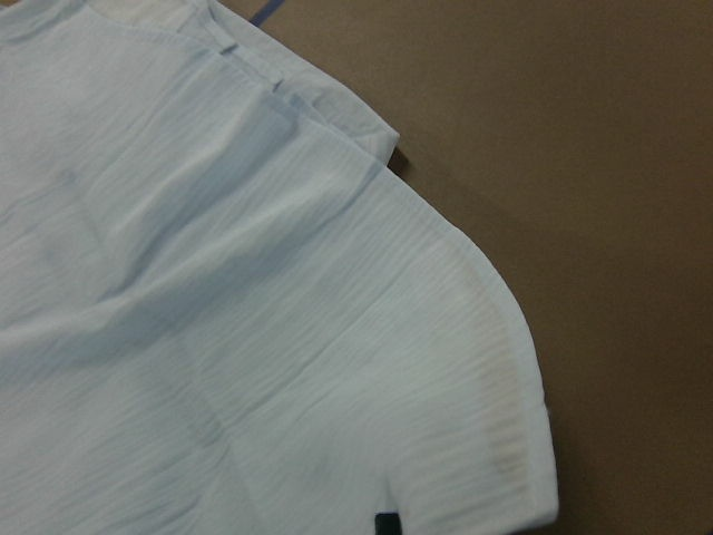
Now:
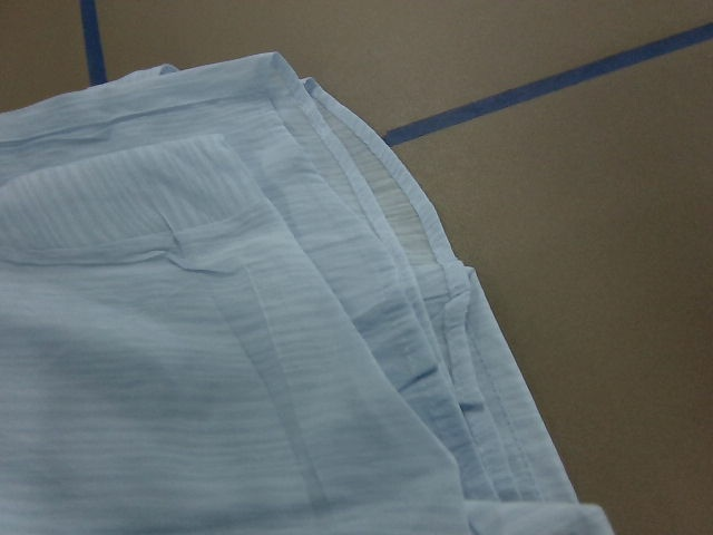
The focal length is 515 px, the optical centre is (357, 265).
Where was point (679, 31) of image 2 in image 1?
out of view
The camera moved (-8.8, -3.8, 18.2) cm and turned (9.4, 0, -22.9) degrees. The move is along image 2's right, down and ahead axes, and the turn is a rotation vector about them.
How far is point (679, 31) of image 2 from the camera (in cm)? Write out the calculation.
Match in image 1: out of view, so can't triangulate
Estimated depth ≈ 27.1 cm
